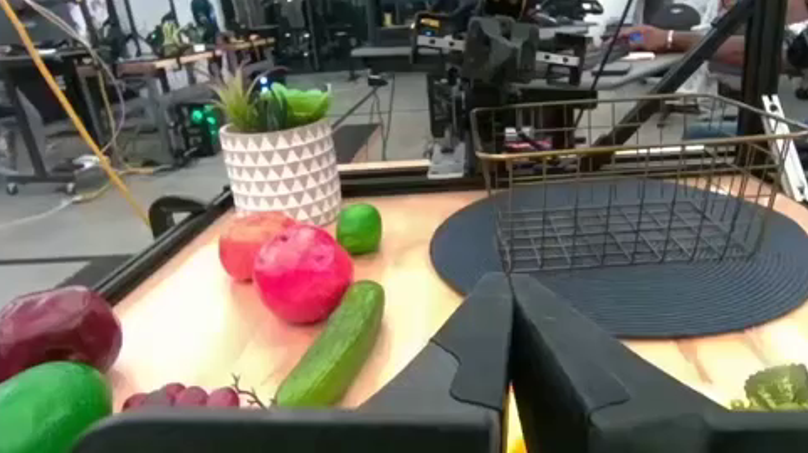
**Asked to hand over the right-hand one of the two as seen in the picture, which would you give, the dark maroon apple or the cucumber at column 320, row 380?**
the cucumber

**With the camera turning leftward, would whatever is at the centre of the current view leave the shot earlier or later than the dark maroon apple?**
earlier

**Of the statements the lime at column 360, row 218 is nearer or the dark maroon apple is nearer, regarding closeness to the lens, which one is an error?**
the lime is nearer

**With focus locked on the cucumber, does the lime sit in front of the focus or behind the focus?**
behind the focus

